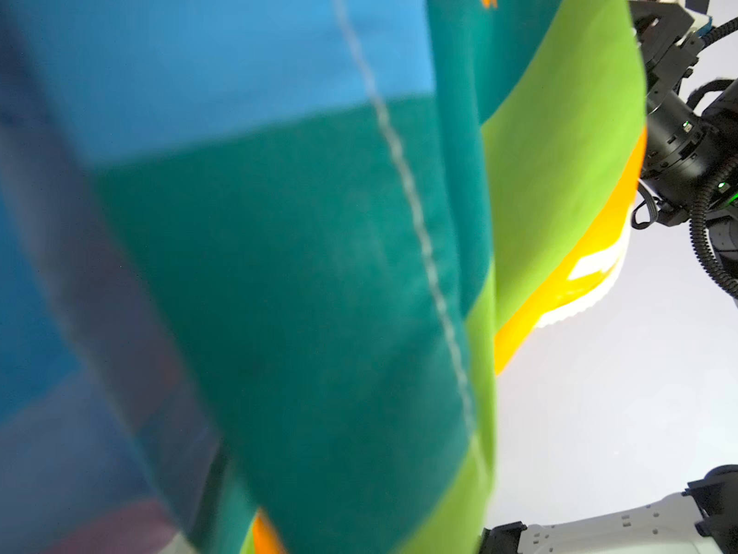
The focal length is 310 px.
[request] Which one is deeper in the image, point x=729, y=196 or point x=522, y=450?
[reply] point x=522, y=450
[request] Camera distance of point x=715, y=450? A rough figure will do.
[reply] 527 mm
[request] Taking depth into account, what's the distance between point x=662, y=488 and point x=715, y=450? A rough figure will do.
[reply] 113 mm
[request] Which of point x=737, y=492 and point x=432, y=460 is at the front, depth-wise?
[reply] point x=432, y=460
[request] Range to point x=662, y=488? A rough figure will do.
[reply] 553 mm
